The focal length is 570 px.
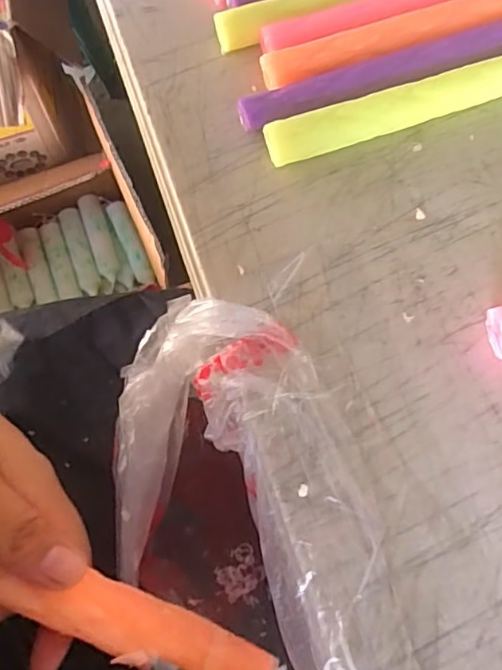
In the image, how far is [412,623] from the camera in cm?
21.5

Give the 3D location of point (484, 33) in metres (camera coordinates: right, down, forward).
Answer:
(0.127, -0.165, 0.287)

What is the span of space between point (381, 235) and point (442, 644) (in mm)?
168

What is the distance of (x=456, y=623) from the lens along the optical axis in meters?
0.21

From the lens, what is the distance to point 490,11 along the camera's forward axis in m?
0.29

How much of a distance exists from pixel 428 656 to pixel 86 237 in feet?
2.71

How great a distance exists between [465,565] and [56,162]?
32.37 inches

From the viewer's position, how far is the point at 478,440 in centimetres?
23.3

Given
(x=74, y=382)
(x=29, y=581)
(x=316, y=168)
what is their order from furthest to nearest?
(x=74, y=382) > (x=316, y=168) > (x=29, y=581)

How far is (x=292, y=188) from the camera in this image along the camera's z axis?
285 mm

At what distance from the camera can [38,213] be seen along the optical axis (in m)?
0.90

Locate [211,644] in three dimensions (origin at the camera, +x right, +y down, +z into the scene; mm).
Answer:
(-14, 120, 241)

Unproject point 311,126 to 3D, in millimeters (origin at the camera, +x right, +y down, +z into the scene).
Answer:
(30, -104, 274)

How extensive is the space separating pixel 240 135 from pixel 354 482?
18.4 cm

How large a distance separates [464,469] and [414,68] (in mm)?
202

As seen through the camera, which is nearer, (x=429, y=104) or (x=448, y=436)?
(x=448, y=436)

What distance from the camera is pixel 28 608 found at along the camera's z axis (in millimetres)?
233

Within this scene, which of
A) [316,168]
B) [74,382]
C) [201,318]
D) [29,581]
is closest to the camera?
[29,581]

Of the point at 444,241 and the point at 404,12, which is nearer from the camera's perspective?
the point at 444,241

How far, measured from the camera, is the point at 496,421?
0.23 m

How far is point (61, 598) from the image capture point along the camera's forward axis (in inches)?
9.12

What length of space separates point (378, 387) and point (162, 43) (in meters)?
0.24

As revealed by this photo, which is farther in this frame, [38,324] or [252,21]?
[38,324]
